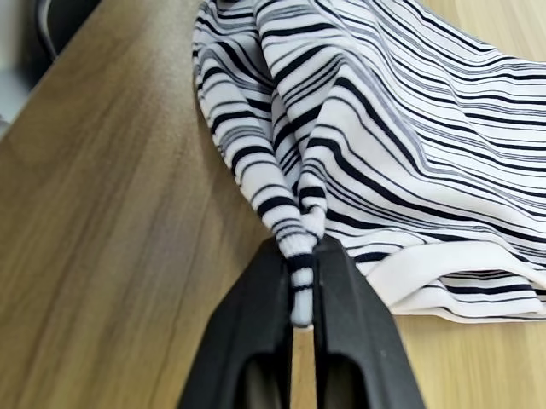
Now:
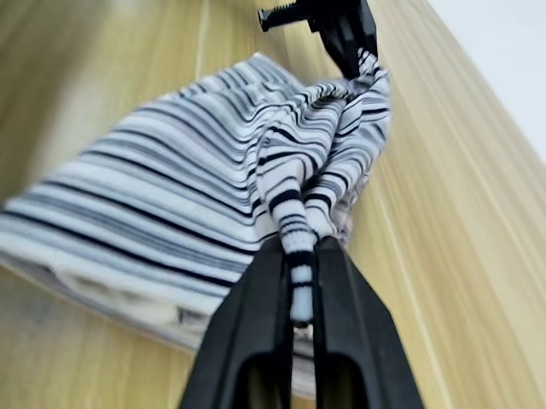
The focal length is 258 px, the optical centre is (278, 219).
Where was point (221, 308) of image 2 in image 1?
on the gripper
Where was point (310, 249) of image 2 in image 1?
on the gripper
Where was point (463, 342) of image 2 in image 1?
out of view
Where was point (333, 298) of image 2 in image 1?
on the gripper
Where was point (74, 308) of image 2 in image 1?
hidden
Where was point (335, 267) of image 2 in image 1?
on the gripper
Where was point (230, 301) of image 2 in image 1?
on the gripper
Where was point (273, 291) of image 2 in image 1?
on the gripper
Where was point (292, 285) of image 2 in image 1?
on the gripper
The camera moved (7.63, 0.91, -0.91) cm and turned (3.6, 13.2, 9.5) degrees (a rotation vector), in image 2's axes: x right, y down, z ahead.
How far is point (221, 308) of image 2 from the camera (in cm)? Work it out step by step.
Match in image 1: it moves with the camera, so can't triangulate
Estimated depth ~ 6.2 cm
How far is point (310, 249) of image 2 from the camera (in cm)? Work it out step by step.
Match in image 1: it moves with the camera, so can't triangulate
Estimated depth ~ 7.5 cm
